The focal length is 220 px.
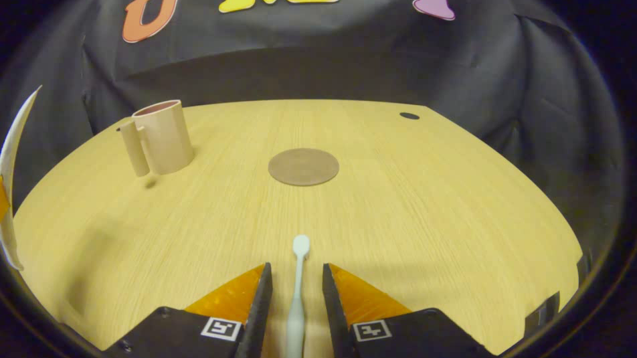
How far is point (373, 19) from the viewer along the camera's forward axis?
42.4 cm

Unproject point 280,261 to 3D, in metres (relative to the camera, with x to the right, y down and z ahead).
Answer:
(-0.032, 0.082, 0.172)

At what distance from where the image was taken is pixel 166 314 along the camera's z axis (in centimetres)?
6.0

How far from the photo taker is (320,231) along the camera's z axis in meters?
0.203

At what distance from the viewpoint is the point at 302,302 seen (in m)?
0.132

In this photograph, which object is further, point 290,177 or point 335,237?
point 290,177

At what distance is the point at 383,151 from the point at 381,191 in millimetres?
120

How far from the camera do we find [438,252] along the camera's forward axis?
7.00 inches

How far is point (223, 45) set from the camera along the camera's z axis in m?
0.478

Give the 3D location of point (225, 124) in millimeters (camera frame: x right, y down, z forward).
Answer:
(-217, -145, 454)

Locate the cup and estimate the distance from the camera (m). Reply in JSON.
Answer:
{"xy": [164, 135], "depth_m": 0.248}

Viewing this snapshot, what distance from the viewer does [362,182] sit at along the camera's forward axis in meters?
0.274

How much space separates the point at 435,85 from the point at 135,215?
83.4 cm

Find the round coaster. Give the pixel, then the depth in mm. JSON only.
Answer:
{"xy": [303, 166], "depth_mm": 300}

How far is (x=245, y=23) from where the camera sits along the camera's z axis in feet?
1.439

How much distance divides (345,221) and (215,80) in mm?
637

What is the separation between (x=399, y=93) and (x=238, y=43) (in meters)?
0.530

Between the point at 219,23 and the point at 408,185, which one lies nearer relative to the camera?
the point at 408,185

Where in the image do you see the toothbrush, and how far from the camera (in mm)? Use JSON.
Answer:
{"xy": [296, 304], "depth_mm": 129}

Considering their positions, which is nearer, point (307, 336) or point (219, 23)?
point (307, 336)
